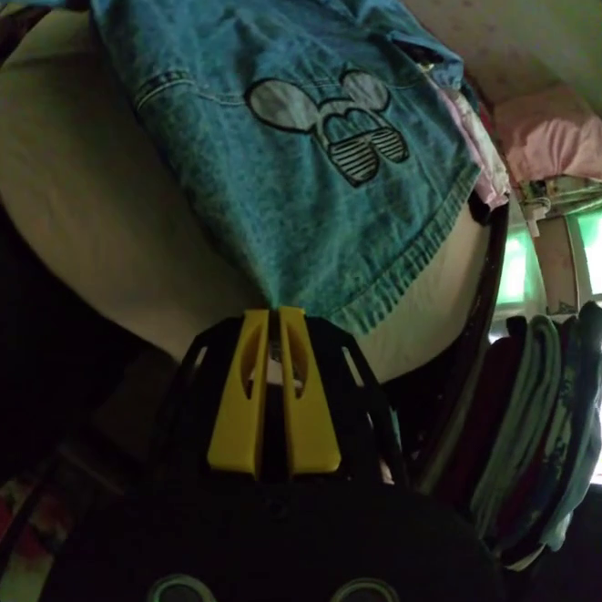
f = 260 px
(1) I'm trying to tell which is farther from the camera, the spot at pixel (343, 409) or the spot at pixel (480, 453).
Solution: The spot at pixel (480, 453).
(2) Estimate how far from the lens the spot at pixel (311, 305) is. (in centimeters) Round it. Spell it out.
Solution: Twenty-five centimetres.
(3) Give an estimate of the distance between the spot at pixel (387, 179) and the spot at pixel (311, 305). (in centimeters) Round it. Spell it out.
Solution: Twenty-one centimetres.
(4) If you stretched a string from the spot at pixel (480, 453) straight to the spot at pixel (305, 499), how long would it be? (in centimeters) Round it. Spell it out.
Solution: Thirty-seven centimetres.
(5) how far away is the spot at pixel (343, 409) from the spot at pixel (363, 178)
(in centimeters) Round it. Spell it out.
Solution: Twenty-nine centimetres.
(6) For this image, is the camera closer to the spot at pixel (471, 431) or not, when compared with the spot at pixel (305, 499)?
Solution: No.
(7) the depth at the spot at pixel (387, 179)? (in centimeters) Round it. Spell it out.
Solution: Thirty-one centimetres.
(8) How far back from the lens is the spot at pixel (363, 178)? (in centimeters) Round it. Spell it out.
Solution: Thirty centimetres.
